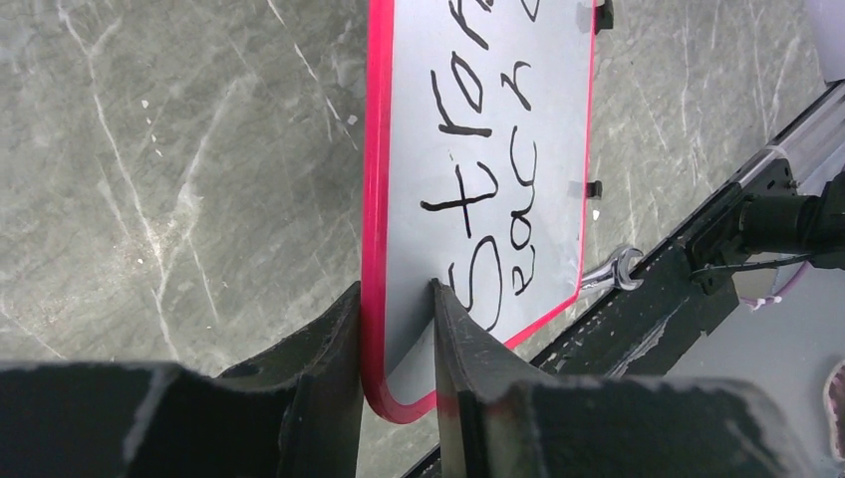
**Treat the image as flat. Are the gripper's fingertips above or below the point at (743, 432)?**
Above.

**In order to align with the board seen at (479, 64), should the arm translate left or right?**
Right.

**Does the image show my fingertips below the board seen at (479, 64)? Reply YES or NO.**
YES.

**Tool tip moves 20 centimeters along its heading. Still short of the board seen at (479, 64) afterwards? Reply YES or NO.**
NO.

